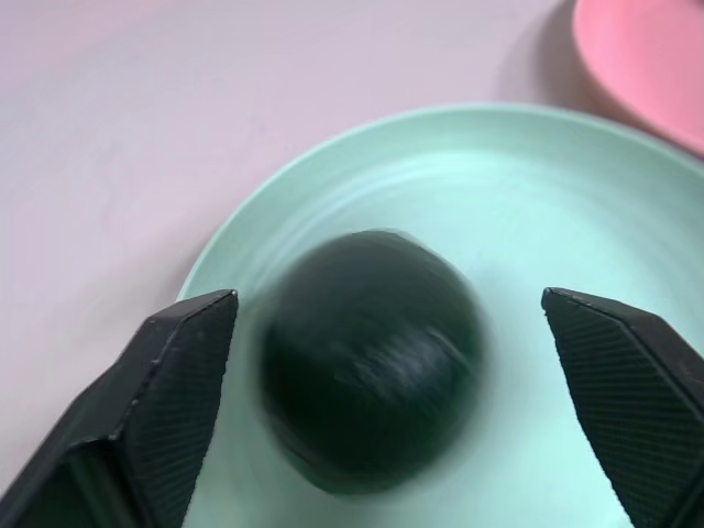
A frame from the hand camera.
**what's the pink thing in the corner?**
it looks like the edge of a pink plate or bowl.

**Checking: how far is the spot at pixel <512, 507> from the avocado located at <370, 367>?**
About 5.3 cm apart.

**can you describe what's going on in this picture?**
a dark green, rounded object that looks like an avocado sits on a mint green plate, with two black ribbed gripper fingers on either side of it. part of a pink dish shows in the top right corner, and everything rests on a pale surface. the picture is a bit blurry.

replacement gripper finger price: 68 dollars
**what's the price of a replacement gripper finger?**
68 dollars

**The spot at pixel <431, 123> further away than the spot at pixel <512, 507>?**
yes

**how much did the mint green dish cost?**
i can't tell what it cost from a photo.

